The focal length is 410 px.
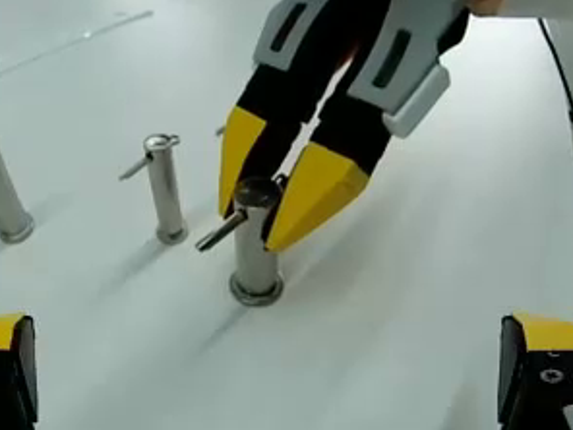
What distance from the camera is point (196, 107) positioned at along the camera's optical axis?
1.086 feet

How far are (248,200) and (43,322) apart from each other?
12.5 centimetres

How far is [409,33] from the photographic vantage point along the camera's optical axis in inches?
5.64

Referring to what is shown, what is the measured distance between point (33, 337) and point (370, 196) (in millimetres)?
214

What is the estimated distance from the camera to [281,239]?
16.2 cm

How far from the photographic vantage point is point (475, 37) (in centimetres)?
54.2

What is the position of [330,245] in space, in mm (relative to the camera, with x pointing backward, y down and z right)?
(-233, 17, 25)

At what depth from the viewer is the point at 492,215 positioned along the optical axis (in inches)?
10.14

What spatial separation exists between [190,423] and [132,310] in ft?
0.215

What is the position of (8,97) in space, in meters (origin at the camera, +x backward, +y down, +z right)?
(-0.329, -0.106, -0.279)

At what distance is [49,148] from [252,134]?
0.201m

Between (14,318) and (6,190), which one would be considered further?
(6,190)

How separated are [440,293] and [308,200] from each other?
0.349ft

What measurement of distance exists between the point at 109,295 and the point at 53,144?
0.517 ft

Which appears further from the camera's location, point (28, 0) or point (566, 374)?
point (28, 0)

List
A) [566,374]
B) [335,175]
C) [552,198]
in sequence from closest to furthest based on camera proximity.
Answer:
[566,374], [335,175], [552,198]

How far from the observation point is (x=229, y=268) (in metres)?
0.216

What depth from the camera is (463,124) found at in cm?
34.2

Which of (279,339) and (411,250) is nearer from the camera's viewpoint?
(279,339)

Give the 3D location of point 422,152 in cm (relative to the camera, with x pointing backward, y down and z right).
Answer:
(-30.6, -4.6, 10.7)

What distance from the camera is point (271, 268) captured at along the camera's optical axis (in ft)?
0.627

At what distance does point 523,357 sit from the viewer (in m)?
0.087

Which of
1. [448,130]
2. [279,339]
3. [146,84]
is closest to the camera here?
[279,339]
